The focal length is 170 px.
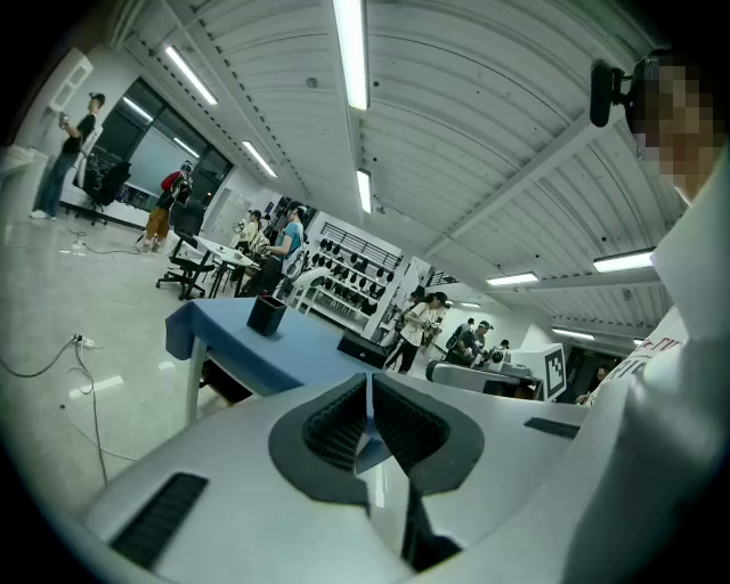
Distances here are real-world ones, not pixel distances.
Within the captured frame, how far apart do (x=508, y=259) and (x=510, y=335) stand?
2.469m

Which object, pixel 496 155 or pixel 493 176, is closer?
pixel 496 155

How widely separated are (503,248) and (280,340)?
3.437 m

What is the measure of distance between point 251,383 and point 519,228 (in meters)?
3.144

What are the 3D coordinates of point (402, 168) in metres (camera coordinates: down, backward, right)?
(-1.747, -2.127, 0.521)

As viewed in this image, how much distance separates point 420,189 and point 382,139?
0.954 meters

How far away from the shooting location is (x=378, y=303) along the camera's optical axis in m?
4.090

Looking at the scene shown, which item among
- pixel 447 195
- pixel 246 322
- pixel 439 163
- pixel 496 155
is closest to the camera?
pixel 246 322

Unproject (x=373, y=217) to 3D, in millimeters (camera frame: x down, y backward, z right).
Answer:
(-1870, -4185, 205)

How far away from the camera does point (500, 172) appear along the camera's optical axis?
1.346 metres

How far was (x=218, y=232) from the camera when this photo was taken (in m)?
3.741

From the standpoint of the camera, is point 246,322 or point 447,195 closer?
point 246,322

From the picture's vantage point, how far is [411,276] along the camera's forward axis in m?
4.331

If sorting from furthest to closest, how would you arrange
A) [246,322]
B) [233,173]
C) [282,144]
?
[233,173] → [282,144] → [246,322]

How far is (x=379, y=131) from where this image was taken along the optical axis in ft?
5.392

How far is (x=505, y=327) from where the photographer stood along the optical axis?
3.993 m

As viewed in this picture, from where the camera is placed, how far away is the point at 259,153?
257.6 cm

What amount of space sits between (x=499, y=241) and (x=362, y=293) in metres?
2.980

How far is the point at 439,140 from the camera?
1408 millimetres

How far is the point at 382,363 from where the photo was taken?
0.801m

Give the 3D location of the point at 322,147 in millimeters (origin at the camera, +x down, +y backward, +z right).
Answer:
(-2400, -2355, -725)

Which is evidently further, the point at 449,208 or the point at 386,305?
the point at 386,305

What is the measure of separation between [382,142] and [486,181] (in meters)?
1.367
